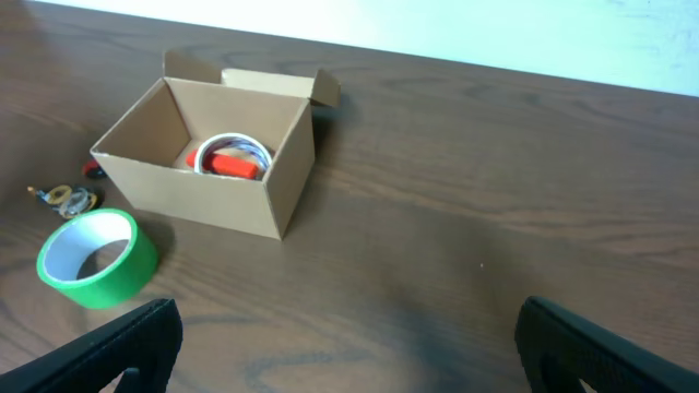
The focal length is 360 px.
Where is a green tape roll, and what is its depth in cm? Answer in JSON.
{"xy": [105, 225], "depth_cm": 37.8}
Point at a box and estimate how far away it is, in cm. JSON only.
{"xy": [208, 99], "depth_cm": 44.3}
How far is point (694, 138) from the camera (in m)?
0.502
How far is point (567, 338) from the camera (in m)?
0.072
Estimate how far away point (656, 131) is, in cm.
51.2
